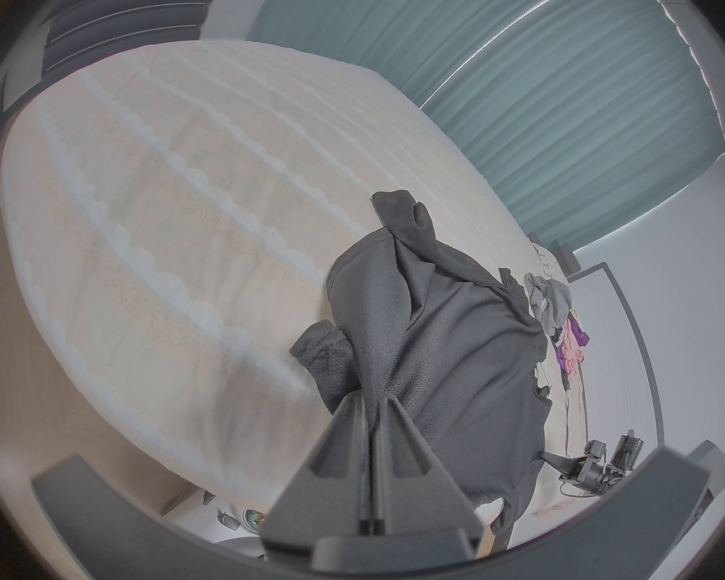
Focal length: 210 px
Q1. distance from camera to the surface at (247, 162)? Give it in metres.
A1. Maybe 0.168 metres.

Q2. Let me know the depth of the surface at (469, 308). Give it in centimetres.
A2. The depth is 26.1 centimetres.

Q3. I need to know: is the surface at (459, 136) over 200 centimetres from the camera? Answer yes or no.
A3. no

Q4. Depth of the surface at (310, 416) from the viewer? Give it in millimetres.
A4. 122 millimetres.

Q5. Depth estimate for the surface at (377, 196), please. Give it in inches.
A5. Maybe 9.9 inches.

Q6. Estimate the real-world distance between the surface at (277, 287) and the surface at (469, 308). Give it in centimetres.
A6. Somewhere around 23.5 centimetres.

